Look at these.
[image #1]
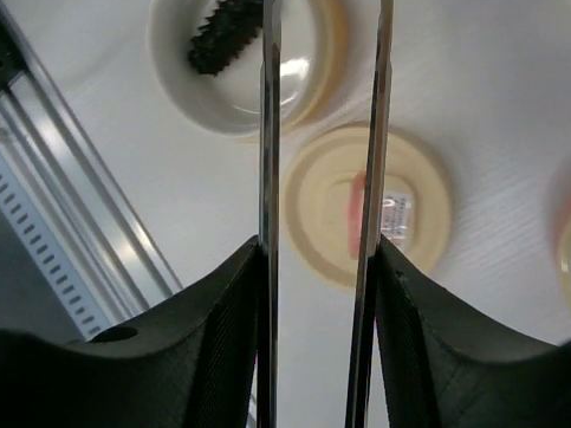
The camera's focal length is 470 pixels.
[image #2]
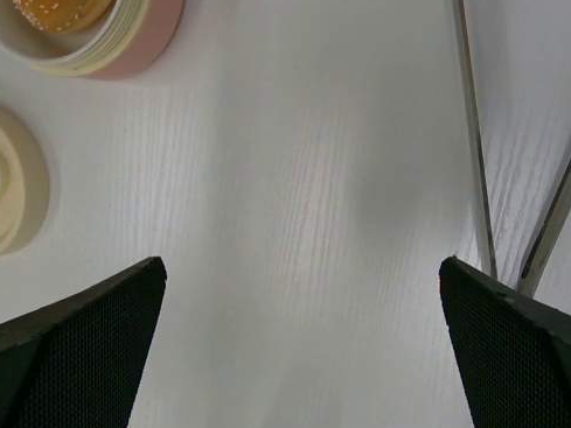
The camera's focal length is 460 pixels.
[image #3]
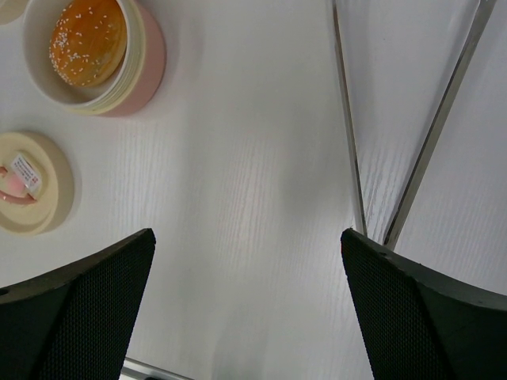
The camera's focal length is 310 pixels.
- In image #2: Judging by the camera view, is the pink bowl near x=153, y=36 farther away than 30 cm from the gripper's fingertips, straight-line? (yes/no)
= No.
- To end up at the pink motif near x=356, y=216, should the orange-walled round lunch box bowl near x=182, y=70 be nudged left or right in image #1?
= right
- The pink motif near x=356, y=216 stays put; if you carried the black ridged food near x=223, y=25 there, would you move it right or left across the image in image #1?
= right
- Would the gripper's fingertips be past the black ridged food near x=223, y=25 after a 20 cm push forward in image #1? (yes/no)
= Yes.
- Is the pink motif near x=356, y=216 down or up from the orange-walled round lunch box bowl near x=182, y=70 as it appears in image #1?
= down
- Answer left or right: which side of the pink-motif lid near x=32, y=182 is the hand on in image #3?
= right
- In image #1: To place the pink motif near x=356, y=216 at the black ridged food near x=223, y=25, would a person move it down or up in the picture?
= up
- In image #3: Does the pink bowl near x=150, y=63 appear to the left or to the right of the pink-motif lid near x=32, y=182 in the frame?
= right
